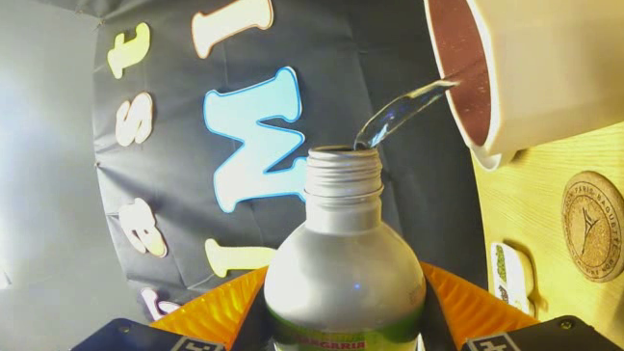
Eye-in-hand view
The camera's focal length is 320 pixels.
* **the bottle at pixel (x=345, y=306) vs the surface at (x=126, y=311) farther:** The surface at (x=126, y=311)
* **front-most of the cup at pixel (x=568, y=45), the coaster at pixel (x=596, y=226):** The cup
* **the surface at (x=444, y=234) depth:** 0.60 meters
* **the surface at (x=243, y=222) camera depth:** 0.78 meters
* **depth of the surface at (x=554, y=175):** 0.21 meters
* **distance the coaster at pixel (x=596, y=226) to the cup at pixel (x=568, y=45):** 0.17 meters
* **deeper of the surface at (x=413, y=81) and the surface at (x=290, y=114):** The surface at (x=290, y=114)
